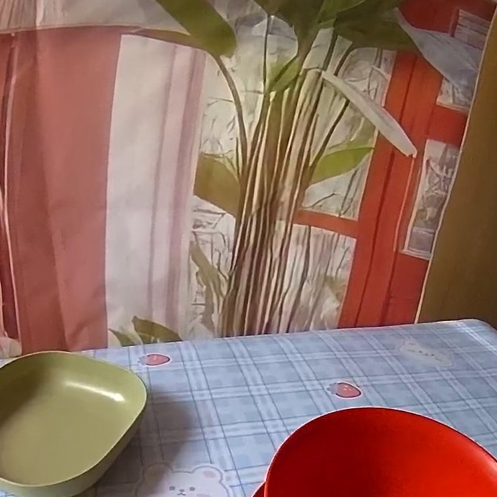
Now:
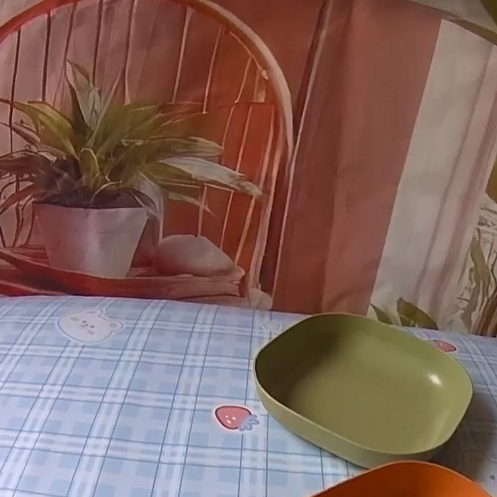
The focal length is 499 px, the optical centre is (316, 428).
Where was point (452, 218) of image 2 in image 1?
[164, 227]
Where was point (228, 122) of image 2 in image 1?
out of view
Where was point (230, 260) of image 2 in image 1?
out of view
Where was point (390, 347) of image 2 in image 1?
[84, 375]
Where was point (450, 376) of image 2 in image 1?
[131, 394]
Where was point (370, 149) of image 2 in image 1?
[72, 181]
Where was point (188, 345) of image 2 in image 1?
out of view
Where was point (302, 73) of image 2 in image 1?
out of view
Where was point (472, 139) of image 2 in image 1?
[169, 145]
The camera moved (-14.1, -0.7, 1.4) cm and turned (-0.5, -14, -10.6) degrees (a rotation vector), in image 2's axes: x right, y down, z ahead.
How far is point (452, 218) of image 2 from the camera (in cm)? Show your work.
Match in image 1: (164, 227)
Lens distortion: too large to triangulate
Estimated depth ≈ 47.3 cm
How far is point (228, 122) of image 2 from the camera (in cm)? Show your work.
Match in image 1: out of view, so can't triangulate
Estimated depth ≈ 40.0 cm
